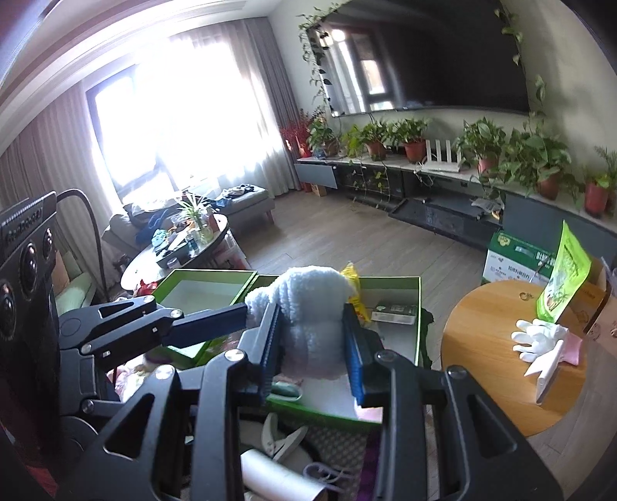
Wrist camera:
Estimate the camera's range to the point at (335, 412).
In this image, the depth of the point at (335, 412) is roughly 238 millimetres.
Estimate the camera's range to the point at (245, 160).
In this image, the depth of the point at (245, 160) is roughly 2429 millimetres.
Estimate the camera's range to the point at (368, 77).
In this image, the depth of the point at (368, 77) is roughly 1338 millimetres.
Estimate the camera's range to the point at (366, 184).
In this image, the depth of the point at (366, 184) is roughly 1709 millimetres.
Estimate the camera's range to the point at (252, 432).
In this image, the depth of the point at (252, 432) is roughly 233 millimetres.
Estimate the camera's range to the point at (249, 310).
In this image, the depth of the point at (249, 310) is roughly 131 millimetres.
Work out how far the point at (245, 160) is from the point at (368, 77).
The distance separating the point at (245, 160) and the point at (368, 77) is roughly 1595 millimetres.
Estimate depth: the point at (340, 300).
The picture puts the point at (340, 300) at a depth of 105 millimetres.
